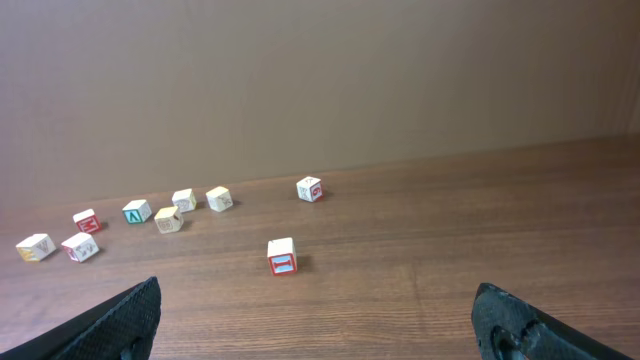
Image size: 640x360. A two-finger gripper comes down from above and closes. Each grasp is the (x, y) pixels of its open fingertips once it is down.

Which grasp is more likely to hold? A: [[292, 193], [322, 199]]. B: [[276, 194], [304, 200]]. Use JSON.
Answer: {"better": "A", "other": "slips"}

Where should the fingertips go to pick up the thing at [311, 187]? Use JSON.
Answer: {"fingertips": [[294, 191], [330, 195]]}

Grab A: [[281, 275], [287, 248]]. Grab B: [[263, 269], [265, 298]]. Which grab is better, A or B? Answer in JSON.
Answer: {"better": "A", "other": "finger_hits_object"}

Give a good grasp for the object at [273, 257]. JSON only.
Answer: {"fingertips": [[263, 264], [305, 257]]}

